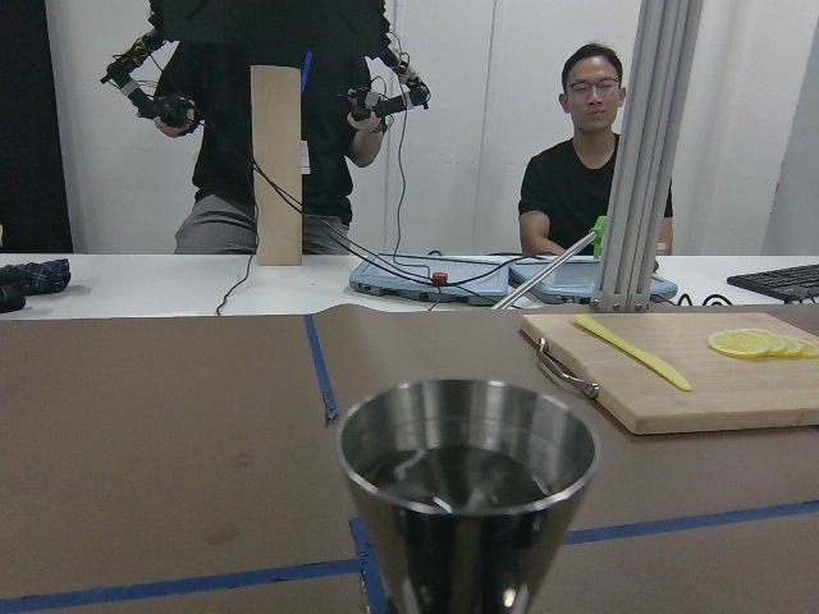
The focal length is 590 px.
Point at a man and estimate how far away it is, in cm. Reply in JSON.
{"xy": [567, 179], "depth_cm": 188.3}
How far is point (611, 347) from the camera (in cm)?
60.1
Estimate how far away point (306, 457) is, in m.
0.419
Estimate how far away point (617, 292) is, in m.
0.748
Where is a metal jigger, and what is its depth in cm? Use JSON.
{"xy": [467, 472], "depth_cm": 13.3}
